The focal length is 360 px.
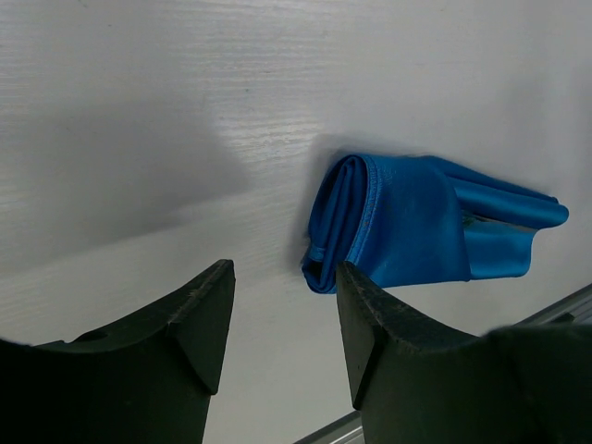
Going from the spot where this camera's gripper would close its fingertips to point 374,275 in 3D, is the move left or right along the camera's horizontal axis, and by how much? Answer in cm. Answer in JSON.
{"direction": "right", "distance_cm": 5.1}

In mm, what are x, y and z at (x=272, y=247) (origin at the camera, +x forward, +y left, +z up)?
(199, 14, -11)

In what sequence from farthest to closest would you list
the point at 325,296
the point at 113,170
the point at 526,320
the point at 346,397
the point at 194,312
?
the point at 526,320 > the point at 346,397 > the point at 325,296 > the point at 113,170 > the point at 194,312

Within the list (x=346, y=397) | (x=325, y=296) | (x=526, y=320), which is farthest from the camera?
(x=526, y=320)

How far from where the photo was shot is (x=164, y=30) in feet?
0.41

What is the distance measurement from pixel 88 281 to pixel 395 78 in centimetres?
17.5

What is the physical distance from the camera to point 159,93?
0.14 meters

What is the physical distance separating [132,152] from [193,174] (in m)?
0.03

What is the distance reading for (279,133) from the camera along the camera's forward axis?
0.17 metres

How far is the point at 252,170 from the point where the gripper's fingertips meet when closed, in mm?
50

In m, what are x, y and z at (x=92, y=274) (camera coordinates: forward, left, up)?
(0.157, 0.090, -0.021)

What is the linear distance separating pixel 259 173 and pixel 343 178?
0.04 meters

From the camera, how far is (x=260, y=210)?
18.3 centimetres

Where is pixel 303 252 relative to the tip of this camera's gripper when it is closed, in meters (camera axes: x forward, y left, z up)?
(0.063, -0.009, 0.002)

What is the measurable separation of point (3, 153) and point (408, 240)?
19.1 centimetres

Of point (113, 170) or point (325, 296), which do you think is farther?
point (325, 296)

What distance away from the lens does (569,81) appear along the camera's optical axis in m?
0.26

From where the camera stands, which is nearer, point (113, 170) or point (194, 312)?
point (194, 312)

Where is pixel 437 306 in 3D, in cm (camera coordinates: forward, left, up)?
(32.9, -12.7, -7.2)

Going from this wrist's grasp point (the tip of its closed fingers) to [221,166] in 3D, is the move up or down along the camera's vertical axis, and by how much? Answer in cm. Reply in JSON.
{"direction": "up", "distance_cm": 4.4}

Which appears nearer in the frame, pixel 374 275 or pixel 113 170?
pixel 113 170

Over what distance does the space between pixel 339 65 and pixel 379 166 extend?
51 mm

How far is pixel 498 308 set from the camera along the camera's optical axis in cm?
40.3

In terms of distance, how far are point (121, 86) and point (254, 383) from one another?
207 mm

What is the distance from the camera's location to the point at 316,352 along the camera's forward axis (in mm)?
271

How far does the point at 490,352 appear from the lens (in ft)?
0.12

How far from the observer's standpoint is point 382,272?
0.22 meters
